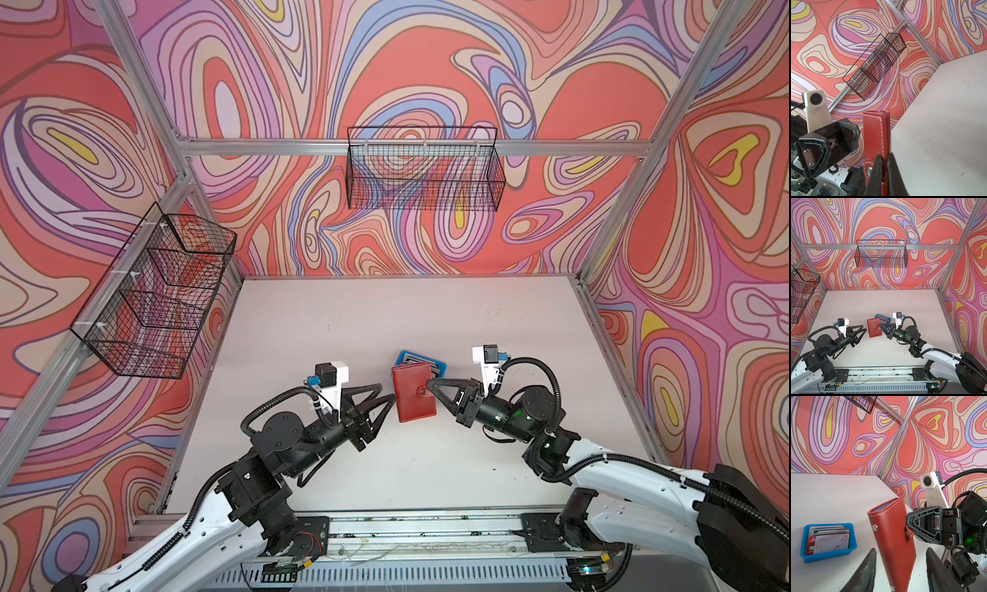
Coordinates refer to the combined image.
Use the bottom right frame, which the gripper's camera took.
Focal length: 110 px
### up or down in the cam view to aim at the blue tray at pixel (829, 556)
down

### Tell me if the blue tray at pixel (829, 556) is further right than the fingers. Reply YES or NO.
NO

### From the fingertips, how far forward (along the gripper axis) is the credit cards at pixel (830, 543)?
15.9cm

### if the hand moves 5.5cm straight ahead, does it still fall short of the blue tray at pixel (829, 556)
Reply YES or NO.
YES

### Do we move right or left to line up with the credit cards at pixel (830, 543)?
left

